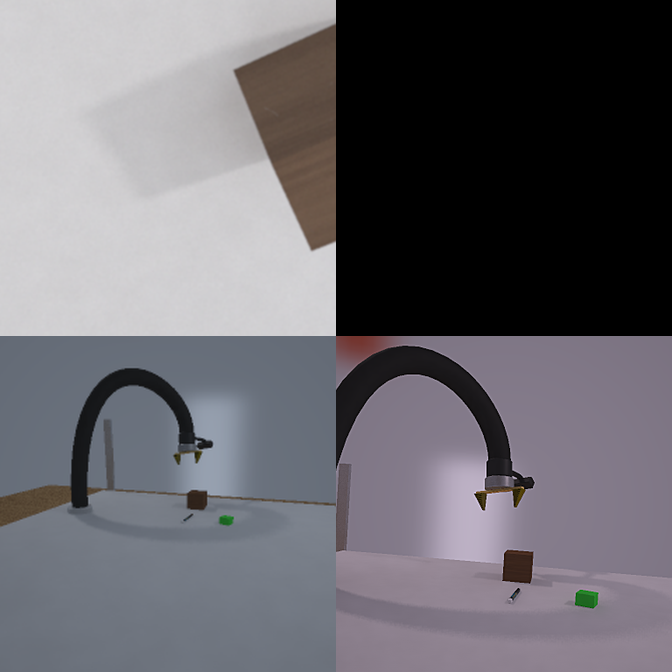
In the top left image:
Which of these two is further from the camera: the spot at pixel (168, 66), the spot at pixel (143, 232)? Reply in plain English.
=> Between the spot at pixel (168, 66) and the spot at pixel (143, 232), the more distant from the lens is the spot at pixel (143, 232).
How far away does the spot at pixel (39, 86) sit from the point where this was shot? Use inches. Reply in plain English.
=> The spot at pixel (39, 86) lies at roughly 10.0 inches from the camera.
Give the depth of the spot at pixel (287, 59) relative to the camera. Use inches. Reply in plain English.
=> From where the picture was taken, the spot at pixel (287, 59) is about 10.0 inches away.
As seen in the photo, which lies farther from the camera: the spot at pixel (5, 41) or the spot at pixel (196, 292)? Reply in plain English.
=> When the spot at pixel (5, 41) and the spot at pixel (196, 292) are compared by camera distance, the farther is the spot at pixel (196, 292).
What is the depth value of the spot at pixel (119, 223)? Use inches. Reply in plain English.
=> The spot at pixel (119, 223) has a depth from the camera of 12.6 inches.
